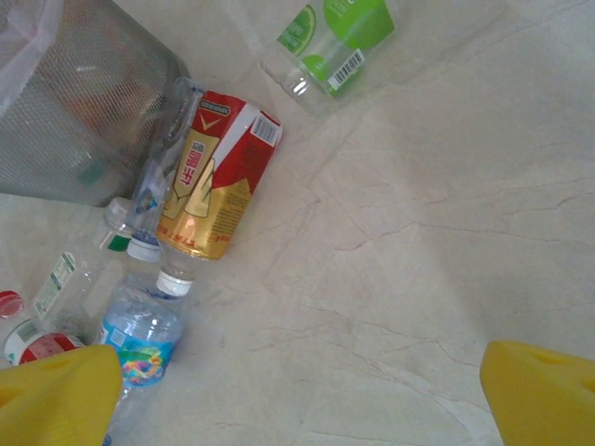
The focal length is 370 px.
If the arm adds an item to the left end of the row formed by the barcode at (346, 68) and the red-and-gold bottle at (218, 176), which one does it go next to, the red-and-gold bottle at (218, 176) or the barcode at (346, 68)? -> the red-and-gold bottle
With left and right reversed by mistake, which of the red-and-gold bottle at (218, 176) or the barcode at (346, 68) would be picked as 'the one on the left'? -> the barcode
